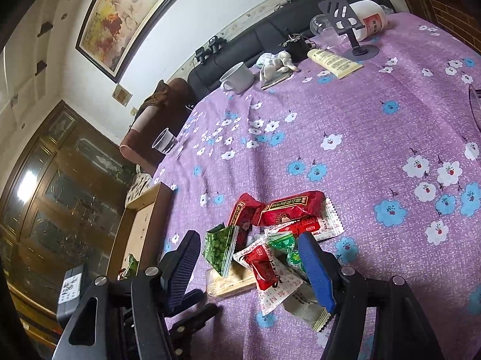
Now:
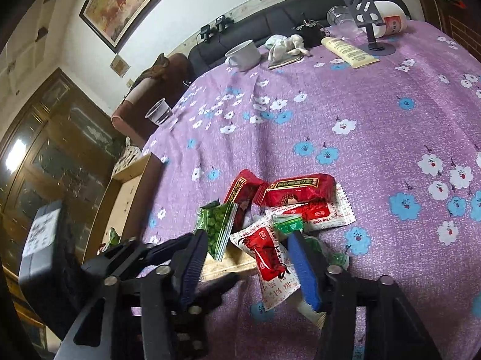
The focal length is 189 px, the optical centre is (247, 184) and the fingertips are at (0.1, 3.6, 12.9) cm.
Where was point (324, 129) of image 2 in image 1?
[313, 146]
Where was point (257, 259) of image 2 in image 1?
[255, 272]
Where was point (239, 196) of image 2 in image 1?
[240, 219]
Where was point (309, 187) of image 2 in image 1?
[298, 205]
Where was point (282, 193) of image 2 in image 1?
[276, 213]
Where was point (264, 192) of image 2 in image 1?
[260, 213]
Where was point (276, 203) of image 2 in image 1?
[272, 222]
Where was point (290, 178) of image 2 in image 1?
[283, 198]
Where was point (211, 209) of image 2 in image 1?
[216, 233]
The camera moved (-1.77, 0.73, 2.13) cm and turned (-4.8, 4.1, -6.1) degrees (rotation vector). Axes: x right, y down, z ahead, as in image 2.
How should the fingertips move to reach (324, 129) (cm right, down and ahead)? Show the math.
Match in image 1: (313, 146)
Lens distortion: too large to triangulate
Depth ≈ 19.4 cm
Right of the camera ≈ 8.6 cm
Down from the camera ≈ -6.3 cm
From the fingertips = (right, down, depth) − fingertips = (8.6, -6.3, 19.4) − (0.1, 3.6, 12.9) = (8.5, -9.9, 6.5) cm
Between the fingers? no
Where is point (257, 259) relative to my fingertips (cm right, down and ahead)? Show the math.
Match in image 1: (255, 272)
Lens distortion: small
With the camera's turn undone = (255, 272) rotated by (4.8, -4.1, 6.1) degrees = (233, 253)
Disparity in x = 233 − 257 = -24 px
Pixels from centre = 233 − 247 = -14 px
Depth = (focal length × move right − pixels from centre × move ahead) / disparity = (189 × (-1.77) − (-14) × 2.13) / (-24) = (-334.53 − (-29.82)) / (-24) = -304.71 / (-24) = 12.7 cm
Right of the camera ≈ 0.7 cm
Down from the camera ≈ 5.3 cm
From the fingertips = (right, down, depth) − fingertips = (0.7, 5.3, 12.7) − (0.1, 3.6, 12.9) = (0.6, 1.7, -0.2) cm
Between the fingers? maybe
